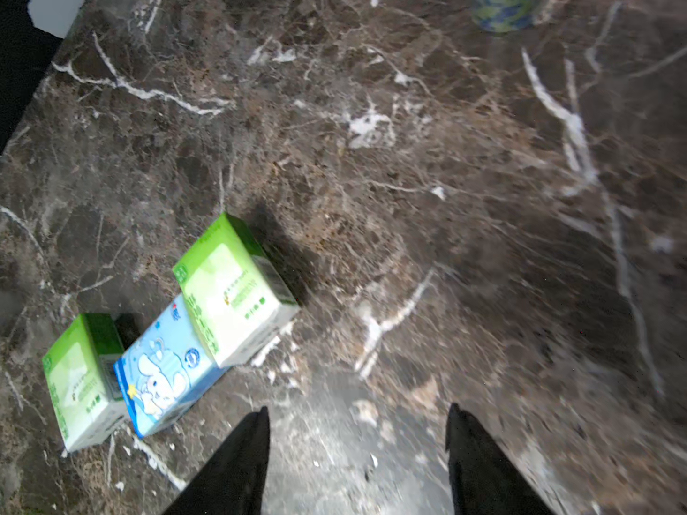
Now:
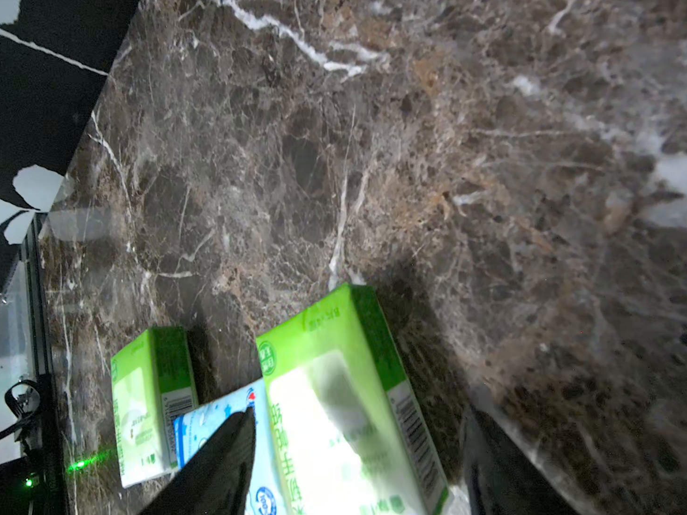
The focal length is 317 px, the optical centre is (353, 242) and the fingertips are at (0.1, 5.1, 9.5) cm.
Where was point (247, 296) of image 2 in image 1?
[163, 269]
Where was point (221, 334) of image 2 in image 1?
[144, 307]
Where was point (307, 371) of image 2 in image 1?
[206, 263]
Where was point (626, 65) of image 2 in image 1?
[333, 89]
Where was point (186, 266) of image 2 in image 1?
[106, 273]
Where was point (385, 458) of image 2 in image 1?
[253, 282]
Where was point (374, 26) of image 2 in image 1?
[224, 87]
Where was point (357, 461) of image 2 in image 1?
[239, 294]
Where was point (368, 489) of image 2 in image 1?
[248, 301]
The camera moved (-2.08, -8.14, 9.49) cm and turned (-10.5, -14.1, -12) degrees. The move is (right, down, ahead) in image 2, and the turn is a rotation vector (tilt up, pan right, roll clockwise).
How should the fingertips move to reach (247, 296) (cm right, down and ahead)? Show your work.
In image 1: (163, 269)
Lens distortion: small
Corrected for the turn = (163, 269) rotated by (10.5, 14.1, 12) degrees = (260, 182)
Shift in y = 182 − 296 = -114 px
Pixels from centre = 182 − 242 = -60 px
Depth = (focal length × move down − pixels from centre × move ahead) / shift = (317 × (-8.14) − (-60) × 9.49) / (-114) = (-2580.38 − (-569.4)) / (-114) = -2010.98 / (-114) = 17.6 cm
Right of the camera ≈ -5.9 cm
Down from the camera ≈ 2.8 cm
From the fingertips = (right, down, depth) − fingertips = (-5.9, 2.8, 17.6) − (0.1, 5.1, 9.5) = (-6.0, -2.3, 8.1) cm
Would closing now pinch that exact spot? no
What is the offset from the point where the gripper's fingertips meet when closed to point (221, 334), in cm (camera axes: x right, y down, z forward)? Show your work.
In image 1: (144, 307)
Lens distortion: small
Corrected for the turn = (144, 307) rotated by (10.5, 14.1, 12) degrees = (241, 213)
Shift in y = 213 − 334 = -121 px
Pixels from centre = 213 − 242 = -29 px
Depth = (focal length × move down − pixels from centre × move ahead) / shift = (317 × (-8.14) − (-29) × 9.49) / (-121) = (-2580.38 − (-275.21)) / (-121) = -2305.17 / (-121) = 19.1 cm
Right of the camera ≈ -8.0 cm
Down from the camera ≈ 5.1 cm
From the fingertips = (right, down, depth) − fingertips = (-8.0, 5.1, 19.1) − (0.1, 5.1, 9.5) = (-8.1, 0.0, 9.6) cm
Would closing now pinch that exact spot? no
